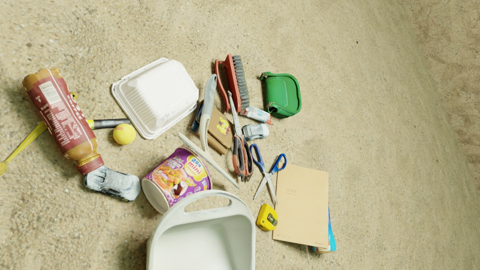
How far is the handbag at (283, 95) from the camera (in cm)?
98.9
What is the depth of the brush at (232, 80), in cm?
87.4
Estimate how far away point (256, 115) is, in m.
0.909
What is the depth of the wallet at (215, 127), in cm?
81.1
